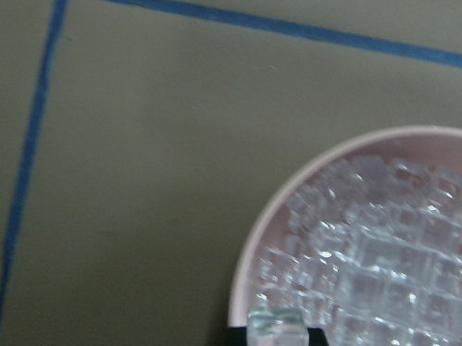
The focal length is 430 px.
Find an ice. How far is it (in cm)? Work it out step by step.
Position in the image: (270, 327)
Opposite edges: (247, 326), (305, 326)
Size in the image = 305 − 247 = 58 px
Actual size ≈ 2.1 cm
Depth = focal length × actual size / size in the image = 430 × 2.1 / 58 = 15.6 cm
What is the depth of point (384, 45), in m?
0.319
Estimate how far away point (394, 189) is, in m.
0.268
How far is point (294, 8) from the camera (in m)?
0.322
